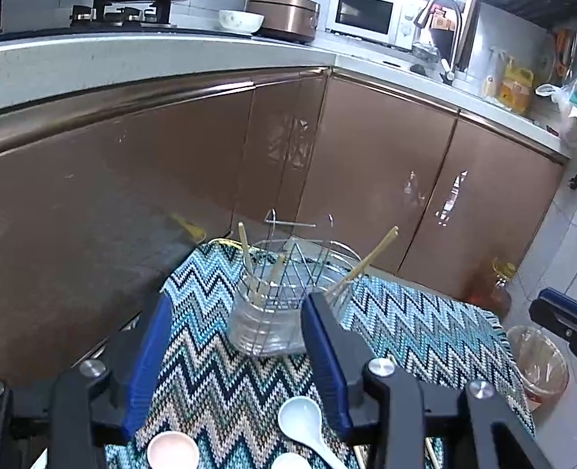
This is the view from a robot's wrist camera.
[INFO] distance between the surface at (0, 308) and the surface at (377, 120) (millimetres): 1112
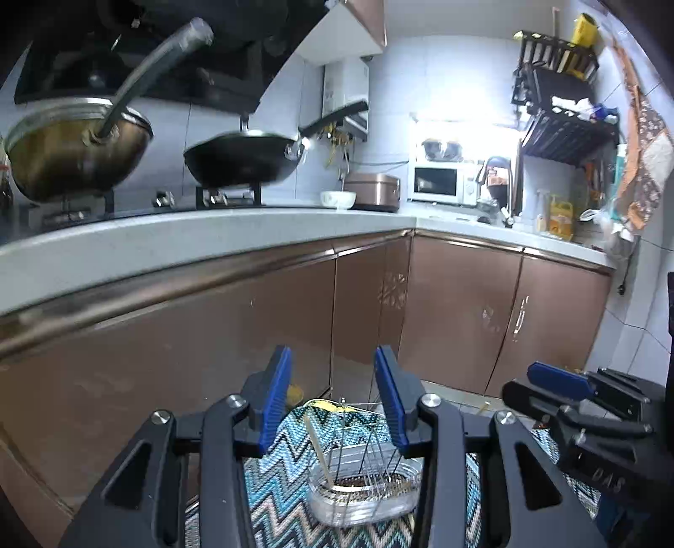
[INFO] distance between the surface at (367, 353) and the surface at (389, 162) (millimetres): 1217
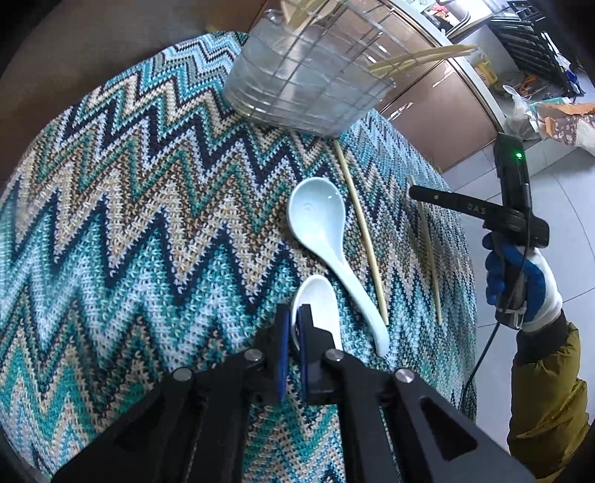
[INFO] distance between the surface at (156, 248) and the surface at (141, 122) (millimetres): 104
